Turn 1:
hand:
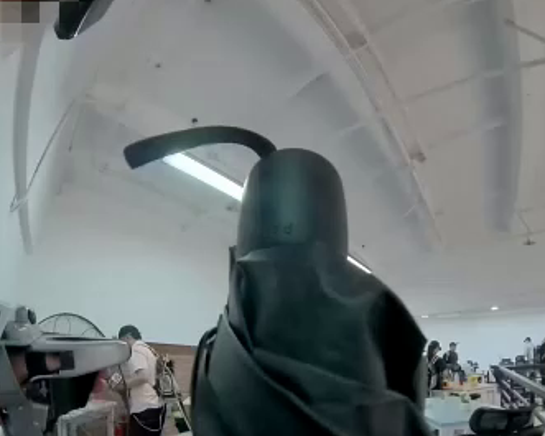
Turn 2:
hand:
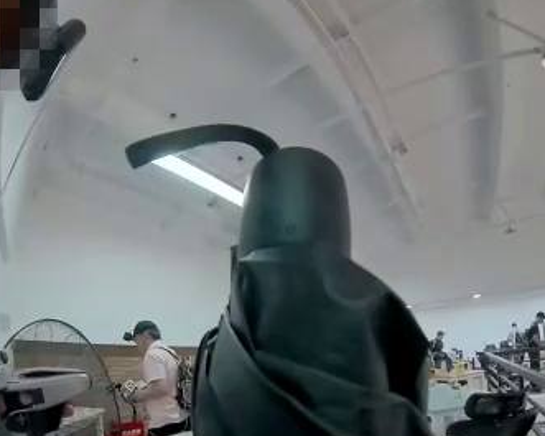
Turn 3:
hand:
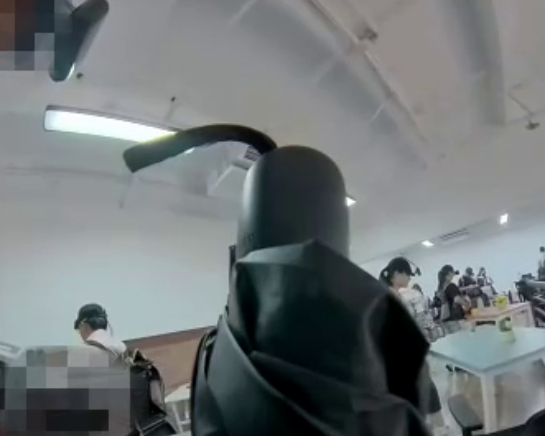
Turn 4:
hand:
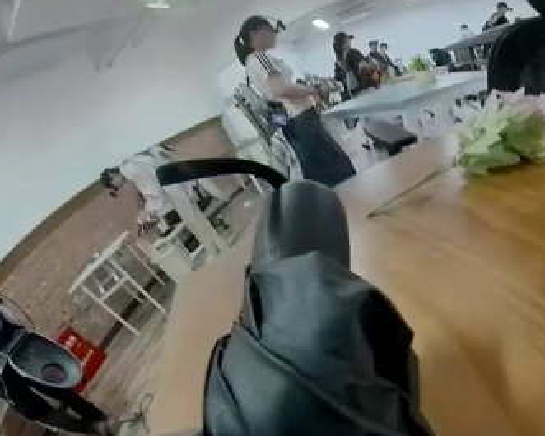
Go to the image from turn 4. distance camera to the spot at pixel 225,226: 3.54 metres.
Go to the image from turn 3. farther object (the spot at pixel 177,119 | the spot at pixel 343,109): The spot at pixel 343,109.
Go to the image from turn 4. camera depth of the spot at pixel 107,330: 2.36 metres.
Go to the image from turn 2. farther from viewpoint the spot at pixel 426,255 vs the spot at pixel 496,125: The spot at pixel 426,255.
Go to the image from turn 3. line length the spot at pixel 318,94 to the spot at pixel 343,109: 0.40 metres.
